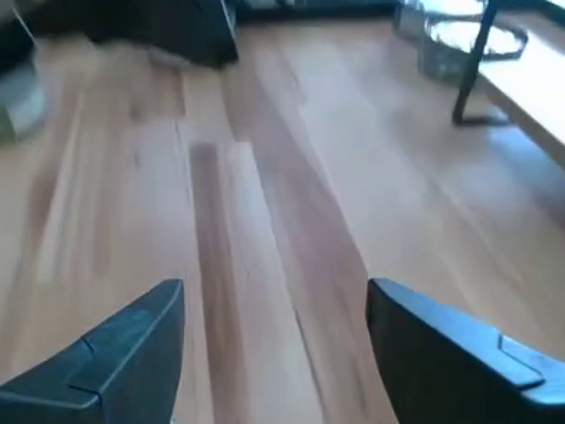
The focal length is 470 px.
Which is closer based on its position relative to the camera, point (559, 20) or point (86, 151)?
point (86, 151)

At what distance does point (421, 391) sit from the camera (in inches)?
3.30

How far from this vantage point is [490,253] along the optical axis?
0.268m

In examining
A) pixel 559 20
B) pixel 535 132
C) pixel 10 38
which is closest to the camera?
pixel 10 38

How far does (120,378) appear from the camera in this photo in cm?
6.1

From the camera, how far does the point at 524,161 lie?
337mm

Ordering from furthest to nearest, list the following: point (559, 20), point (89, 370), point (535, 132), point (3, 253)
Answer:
1. point (559, 20)
2. point (535, 132)
3. point (3, 253)
4. point (89, 370)

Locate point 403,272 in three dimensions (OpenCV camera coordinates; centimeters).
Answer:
(6.3, 3.2, 25.4)

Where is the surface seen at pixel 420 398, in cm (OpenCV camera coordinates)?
(2.4, 3.3, 8.5)

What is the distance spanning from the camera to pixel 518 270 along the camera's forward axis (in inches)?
10.19

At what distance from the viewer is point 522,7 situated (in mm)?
565

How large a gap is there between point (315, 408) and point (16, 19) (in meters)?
0.202

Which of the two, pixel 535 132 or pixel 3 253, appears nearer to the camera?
pixel 3 253

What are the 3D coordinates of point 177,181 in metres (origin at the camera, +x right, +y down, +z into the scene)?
(-0.068, -0.020, 0.299)

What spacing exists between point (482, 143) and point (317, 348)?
0.717 ft

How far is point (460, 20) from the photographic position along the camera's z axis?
17.83 inches

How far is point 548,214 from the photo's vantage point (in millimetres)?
295

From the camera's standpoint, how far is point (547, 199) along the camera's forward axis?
30.7 cm

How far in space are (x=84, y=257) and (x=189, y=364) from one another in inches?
3.53

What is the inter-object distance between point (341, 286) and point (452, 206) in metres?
0.100

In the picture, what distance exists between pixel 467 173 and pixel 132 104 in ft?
0.842

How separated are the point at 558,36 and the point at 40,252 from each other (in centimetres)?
53.5

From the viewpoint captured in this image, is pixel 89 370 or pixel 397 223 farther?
pixel 397 223
